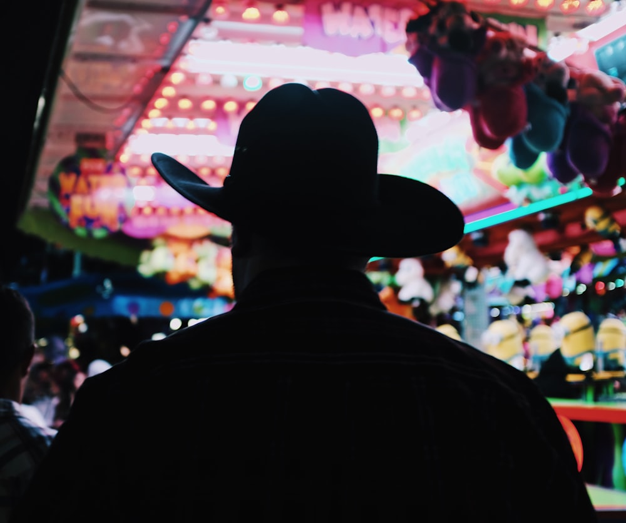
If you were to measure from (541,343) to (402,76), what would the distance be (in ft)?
9.17

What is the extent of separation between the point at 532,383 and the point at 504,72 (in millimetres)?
2769

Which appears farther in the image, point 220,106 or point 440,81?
point 220,106

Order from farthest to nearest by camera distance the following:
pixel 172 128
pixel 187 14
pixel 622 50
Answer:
1. pixel 172 128
2. pixel 187 14
3. pixel 622 50

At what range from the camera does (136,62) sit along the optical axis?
5.92 metres

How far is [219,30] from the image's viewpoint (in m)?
5.68

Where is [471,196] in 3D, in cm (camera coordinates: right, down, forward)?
(130, -53, 616)

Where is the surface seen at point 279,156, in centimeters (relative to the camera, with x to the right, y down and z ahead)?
(-6, -18, 126)

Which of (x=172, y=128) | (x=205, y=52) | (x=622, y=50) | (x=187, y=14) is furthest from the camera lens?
(x=172, y=128)

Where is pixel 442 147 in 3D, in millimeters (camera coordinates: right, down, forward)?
(1044, -913, 6039)

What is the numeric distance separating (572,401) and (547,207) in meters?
1.47

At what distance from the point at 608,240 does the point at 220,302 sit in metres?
8.36

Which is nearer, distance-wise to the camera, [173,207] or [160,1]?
[160,1]

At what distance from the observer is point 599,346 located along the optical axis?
20.7 ft

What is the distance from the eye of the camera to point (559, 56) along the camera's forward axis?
16.0 feet

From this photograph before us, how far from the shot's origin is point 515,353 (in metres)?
6.91

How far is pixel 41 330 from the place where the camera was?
14.8 m

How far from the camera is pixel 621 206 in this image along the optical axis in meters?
5.74

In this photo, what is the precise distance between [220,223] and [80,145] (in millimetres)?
2750

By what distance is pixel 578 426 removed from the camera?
5500mm

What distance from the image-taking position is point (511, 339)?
272 inches

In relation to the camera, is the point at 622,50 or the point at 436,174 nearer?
the point at 622,50

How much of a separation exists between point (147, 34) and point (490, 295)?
10.2m
